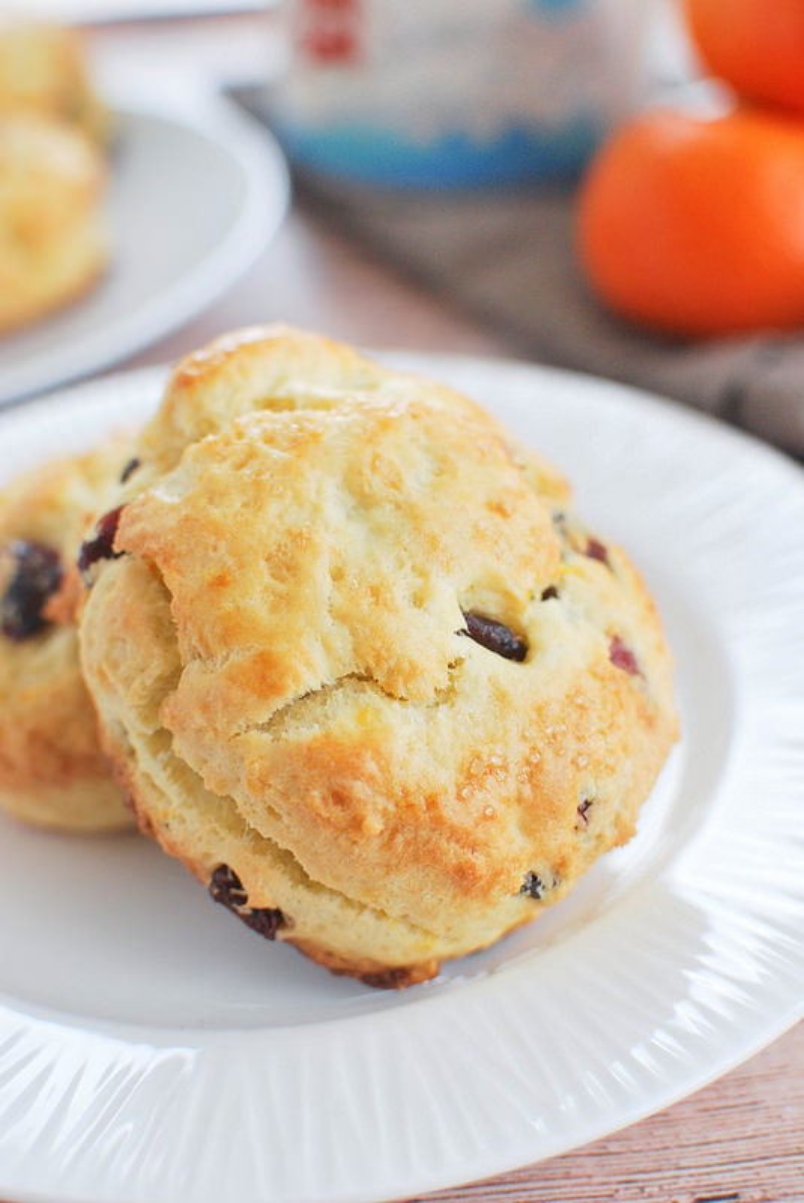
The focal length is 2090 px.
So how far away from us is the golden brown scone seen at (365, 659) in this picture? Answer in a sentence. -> From where the picture was taken, the golden brown scone seen at (365, 659) is about 232 mm away.
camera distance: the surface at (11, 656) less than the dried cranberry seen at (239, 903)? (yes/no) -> no
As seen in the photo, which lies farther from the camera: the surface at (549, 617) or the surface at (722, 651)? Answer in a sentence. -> Seen from the camera, of the surface at (549, 617) and the surface at (722, 651) the further one is the surface at (722, 651).
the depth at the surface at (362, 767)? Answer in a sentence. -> The photo places the surface at (362, 767) at a depth of 227 mm.
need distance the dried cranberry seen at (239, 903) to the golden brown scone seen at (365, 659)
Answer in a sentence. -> In the real scene, the dried cranberry seen at (239, 903) and the golden brown scone seen at (365, 659) are separated by 31 mm, point to point.
